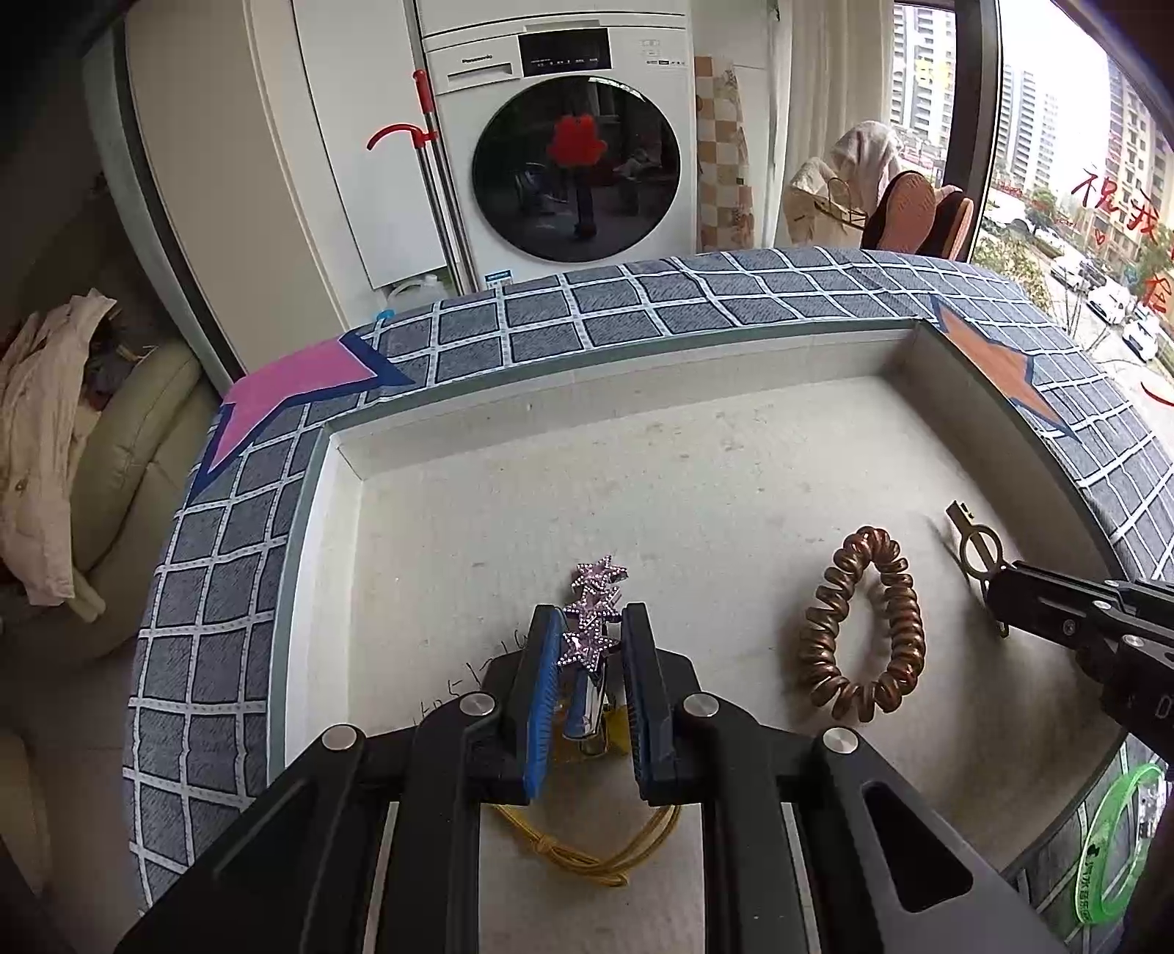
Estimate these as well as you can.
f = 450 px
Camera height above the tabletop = 13.5 centimeters.
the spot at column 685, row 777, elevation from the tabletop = 5.3 centimeters.
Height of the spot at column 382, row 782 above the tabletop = 5.8 centimeters.
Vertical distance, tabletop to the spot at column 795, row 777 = 5.2 centimeters.
